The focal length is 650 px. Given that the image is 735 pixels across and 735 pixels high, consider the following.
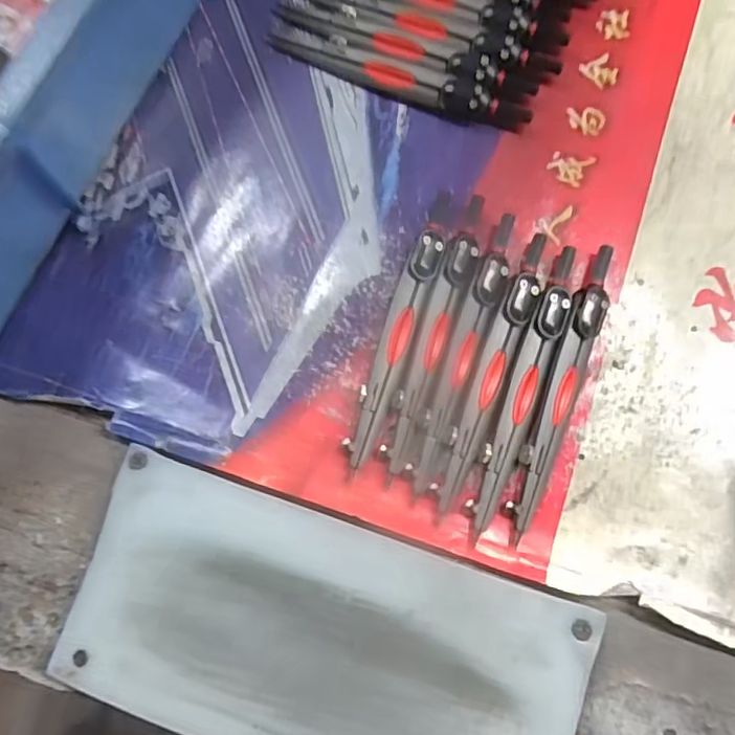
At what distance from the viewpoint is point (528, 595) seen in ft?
0.84

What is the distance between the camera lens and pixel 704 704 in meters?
0.25

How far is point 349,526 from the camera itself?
0.27 m

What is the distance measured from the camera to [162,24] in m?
0.30

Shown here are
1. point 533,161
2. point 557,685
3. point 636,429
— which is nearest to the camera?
point 557,685

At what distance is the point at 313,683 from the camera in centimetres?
24.9

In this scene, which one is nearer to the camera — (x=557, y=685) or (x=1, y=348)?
(x=557, y=685)

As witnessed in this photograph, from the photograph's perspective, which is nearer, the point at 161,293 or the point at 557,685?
the point at 557,685

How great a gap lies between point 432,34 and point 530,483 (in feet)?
0.70

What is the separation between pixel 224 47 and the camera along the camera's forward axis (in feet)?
1.06

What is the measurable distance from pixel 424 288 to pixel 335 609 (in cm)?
13.7

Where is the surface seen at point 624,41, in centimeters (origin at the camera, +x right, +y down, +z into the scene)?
(12.5, -15.9, 31.9)

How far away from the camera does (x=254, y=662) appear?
249 mm

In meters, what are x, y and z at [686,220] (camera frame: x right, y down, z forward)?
(0.144, -0.067, 0.296)

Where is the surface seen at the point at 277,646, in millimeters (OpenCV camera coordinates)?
(-34, 107, 251)

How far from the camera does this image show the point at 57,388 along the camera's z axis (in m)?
0.28

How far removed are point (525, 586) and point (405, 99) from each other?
0.737 feet

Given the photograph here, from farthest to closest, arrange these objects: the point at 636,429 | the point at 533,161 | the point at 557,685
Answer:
1. the point at 533,161
2. the point at 636,429
3. the point at 557,685

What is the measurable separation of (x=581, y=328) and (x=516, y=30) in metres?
0.15

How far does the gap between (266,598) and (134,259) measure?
15.9 centimetres

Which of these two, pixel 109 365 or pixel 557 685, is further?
pixel 109 365

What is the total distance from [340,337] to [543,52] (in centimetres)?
16.8

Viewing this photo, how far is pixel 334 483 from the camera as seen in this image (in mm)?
269
